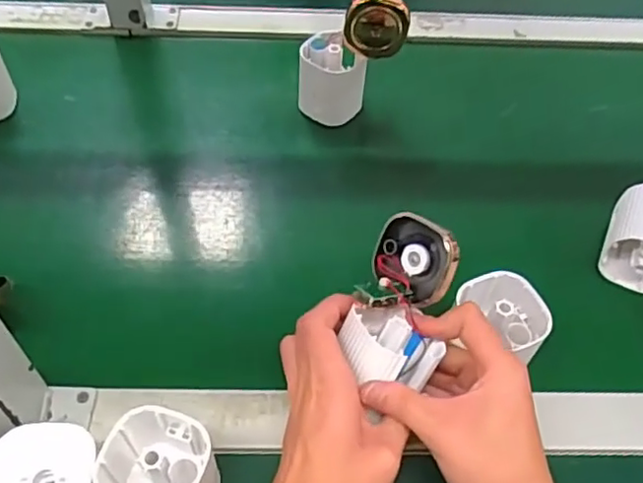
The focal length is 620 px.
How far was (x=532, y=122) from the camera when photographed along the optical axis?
23.84 inches

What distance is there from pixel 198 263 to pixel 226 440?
16.2 cm

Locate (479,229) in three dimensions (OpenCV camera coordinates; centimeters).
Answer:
(13.9, -1.1, 54.9)

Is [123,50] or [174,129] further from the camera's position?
[123,50]

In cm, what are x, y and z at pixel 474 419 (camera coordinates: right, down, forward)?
(8.3, 9.7, 34.1)

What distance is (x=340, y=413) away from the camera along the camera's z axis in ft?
1.102

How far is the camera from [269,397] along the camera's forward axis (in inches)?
16.34

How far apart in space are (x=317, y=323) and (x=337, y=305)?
2.0cm

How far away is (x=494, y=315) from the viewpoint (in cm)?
39.5

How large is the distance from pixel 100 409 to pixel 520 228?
14.42 inches

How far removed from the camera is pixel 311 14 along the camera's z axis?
0.662 metres

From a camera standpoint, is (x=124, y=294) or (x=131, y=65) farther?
(x=131, y=65)

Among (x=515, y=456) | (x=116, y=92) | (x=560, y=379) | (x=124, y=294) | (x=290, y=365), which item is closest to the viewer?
(x=515, y=456)

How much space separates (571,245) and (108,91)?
17.98 inches

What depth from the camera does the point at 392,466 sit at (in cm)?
33.9

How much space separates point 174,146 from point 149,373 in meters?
0.205

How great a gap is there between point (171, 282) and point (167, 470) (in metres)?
0.196

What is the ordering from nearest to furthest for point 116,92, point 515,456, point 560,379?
1. point 515,456
2. point 560,379
3. point 116,92

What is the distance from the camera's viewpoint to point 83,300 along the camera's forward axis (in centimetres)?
46.2

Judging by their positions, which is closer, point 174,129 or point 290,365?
point 290,365

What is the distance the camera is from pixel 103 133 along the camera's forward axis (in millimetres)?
577

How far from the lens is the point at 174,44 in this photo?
2.148 ft

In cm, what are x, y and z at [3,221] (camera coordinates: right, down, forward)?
(-23.8, -1.5, 46.7)
